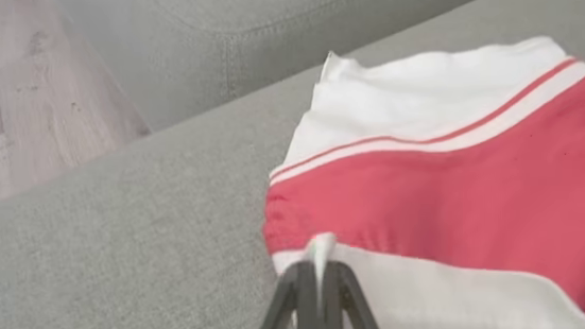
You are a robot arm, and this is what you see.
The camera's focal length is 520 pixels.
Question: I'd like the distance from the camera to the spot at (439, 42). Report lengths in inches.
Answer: 13.1 in

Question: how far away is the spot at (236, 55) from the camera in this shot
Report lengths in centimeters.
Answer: 48.2 cm

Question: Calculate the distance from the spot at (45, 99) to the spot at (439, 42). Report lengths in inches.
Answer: 39.0 in

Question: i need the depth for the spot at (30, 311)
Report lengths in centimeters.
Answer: 21.1 cm

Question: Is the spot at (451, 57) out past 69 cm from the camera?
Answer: No

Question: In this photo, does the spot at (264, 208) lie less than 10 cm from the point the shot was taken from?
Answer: No

